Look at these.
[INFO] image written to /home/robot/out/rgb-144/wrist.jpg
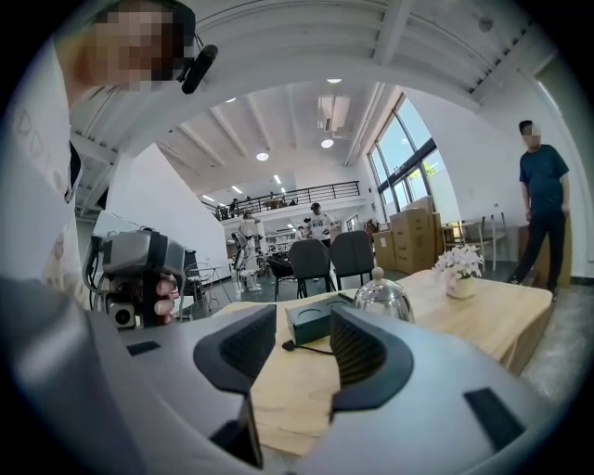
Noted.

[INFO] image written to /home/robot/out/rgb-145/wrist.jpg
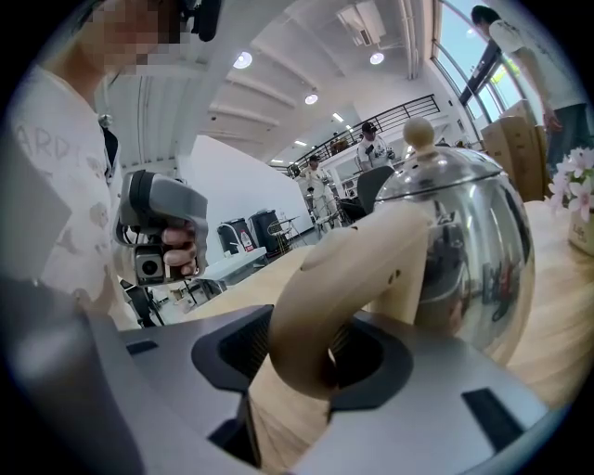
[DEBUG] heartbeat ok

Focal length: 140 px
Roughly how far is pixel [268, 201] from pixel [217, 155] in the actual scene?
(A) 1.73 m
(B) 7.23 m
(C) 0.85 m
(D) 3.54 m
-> (A)
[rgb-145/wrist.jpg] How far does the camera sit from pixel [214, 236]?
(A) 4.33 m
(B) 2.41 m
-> (B)
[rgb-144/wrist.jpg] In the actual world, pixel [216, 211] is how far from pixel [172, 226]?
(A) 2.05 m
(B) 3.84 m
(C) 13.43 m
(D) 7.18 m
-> (B)
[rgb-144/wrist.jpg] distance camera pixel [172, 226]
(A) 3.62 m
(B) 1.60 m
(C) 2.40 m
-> (C)
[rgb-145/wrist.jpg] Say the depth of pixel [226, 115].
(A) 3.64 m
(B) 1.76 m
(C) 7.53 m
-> (A)
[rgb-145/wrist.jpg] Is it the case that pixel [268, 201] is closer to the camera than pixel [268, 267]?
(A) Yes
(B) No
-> (B)
